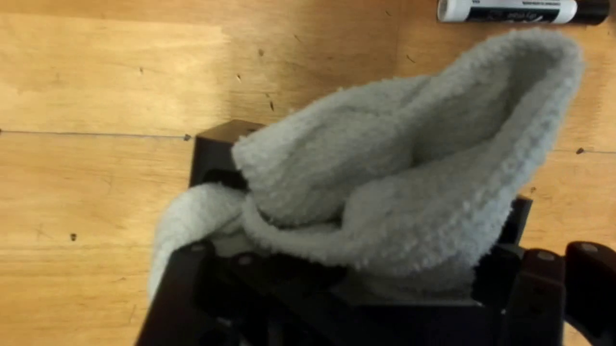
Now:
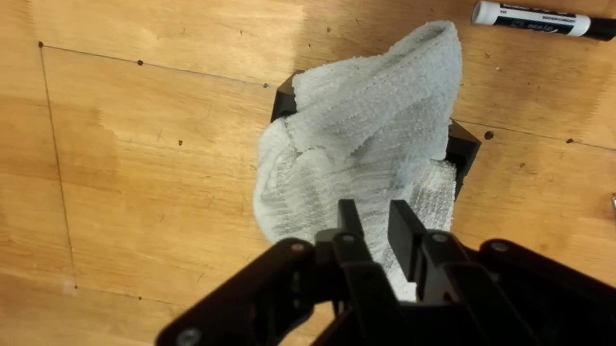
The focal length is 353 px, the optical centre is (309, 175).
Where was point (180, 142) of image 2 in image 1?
[73, 236]
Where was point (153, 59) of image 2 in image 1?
[16, 123]
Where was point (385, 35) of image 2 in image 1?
[336, 51]
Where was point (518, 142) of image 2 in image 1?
hidden
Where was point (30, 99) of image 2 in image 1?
out of view
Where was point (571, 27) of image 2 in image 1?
[556, 11]
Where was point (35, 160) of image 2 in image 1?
out of view
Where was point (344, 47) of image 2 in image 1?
[285, 72]
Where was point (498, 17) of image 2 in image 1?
[471, 9]
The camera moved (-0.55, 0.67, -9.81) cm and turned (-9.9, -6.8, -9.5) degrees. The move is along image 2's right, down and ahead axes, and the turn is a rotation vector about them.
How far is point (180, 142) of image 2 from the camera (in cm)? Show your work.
Match in image 1: (73, 236)
Lens distortion: small
Corrected for the turn = (73, 236) rotated by (9.9, 6.8, 9.5) degrees = (129, 139)
Parallax in x = 129 - 180 = -51 px
Pixels from centre = 129 - 309 = -180 px
Depth = (focal length * move right - pixels from centre * move ahead) / parallax = (353 * (-0.55) - (-180) * (-9.81)) / (-51) = (-194.15 - 1765.8) / (-51) = -1959.95 / (-51) = 38.4 cm
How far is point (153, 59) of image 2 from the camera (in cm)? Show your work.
Match in image 1: (16, 123)
Lens distortion: small
Corrected for the turn = (16, 123) rotated by (9.9, 6.8, 9.5) degrees = (85, 22)
Parallax in x = 85 - 153 = -68 px
Pixels from centre = 85 - 309 = -224 px
Depth = (focal length * move right - pixels from centre * move ahead) / parallax = (353 * (-0.55) - (-224) * (-9.81)) / (-68) = (-194.15 - 2197.44) / (-68) = -2391.59 / (-68) = 35.2 cm
